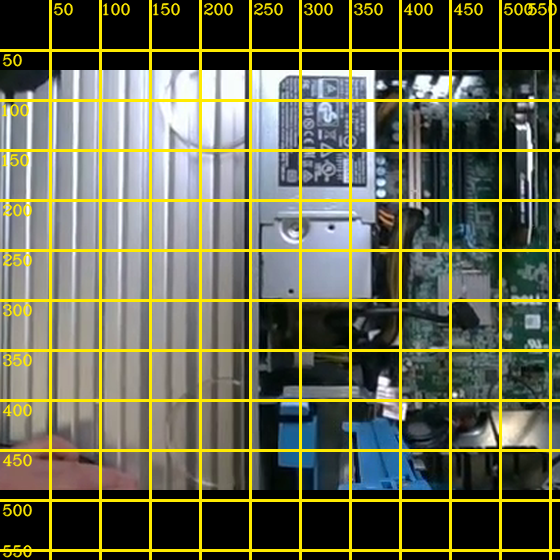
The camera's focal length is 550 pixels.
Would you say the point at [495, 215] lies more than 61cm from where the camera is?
No

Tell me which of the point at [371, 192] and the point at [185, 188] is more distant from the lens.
point at [185, 188]

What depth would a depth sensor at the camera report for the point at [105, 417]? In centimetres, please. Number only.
49.2

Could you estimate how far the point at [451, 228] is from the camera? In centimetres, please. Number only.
45.6

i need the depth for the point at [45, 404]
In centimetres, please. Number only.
49.8

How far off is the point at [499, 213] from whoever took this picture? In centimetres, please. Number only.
44.7

